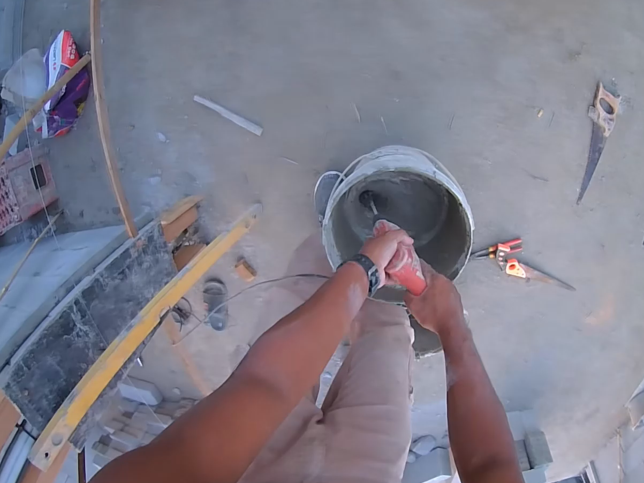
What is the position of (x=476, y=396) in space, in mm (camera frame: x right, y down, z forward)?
(205, 212, 378)

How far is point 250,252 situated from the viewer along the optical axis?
46.28 inches

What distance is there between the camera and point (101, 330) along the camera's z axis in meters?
0.58

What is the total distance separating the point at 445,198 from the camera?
32.16 inches

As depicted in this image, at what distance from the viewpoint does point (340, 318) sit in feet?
1.45

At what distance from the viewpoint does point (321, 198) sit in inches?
39.02

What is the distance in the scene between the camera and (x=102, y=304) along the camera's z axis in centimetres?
60.1

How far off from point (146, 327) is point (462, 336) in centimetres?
64.5

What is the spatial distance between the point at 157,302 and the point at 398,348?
0.54 meters

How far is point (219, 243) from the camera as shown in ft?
2.92

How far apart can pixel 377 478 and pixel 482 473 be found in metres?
0.20

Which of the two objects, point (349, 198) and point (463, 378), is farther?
point (349, 198)

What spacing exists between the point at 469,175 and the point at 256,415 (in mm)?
887

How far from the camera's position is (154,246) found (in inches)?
31.76

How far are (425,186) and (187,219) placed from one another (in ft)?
2.35

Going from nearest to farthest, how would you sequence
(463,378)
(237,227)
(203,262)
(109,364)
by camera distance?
(463,378), (109,364), (203,262), (237,227)

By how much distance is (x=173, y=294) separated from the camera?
28.57 inches

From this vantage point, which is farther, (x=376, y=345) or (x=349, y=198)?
(x=349, y=198)

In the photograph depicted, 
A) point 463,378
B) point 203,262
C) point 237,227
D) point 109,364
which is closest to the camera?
point 463,378

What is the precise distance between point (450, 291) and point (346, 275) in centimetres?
18.1

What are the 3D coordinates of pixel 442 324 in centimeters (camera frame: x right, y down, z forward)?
(18.5, 12.9, 47.7)

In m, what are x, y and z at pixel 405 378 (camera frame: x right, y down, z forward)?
(0.168, 0.285, 0.627)

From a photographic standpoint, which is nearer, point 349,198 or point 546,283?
point 349,198
